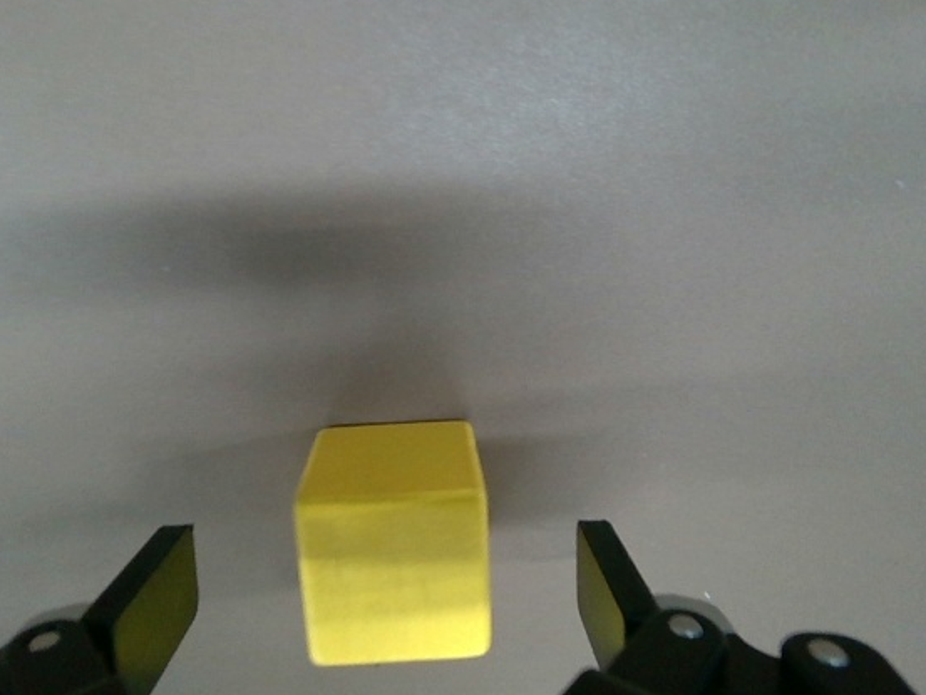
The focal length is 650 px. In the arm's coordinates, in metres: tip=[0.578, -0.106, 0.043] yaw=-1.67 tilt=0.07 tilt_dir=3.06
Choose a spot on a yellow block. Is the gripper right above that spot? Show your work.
Yellow block: at (389, 504)
Spot straight below the gripper: (388, 519)
Error right in the image ≈ 0.000 m
Error up in the image ≈ 0.004 m
Image right, in the arm's axes = (cos(yaw), sin(yaw)) = (cos(-1.67), sin(-1.67)) = (-0.099, -0.995)
Image up, in the arm's axes = (-sin(yaw), cos(yaw)) = (0.995, -0.099)
Move = error right × image right + error up × image up = 0.000 × (-0.099, -0.995) + 0.004 × (0.995, -0.099) = (0.004, 0.000) m
Target = tip + move = (0.578, -0.106) + (0.004, 0.000) = (0.582, -0.106) m
Distance to move = √(0.004² + 0.000²) = 0.004 m
Lined up (within 0.02 m)? 0.004 < 0.02, so yes
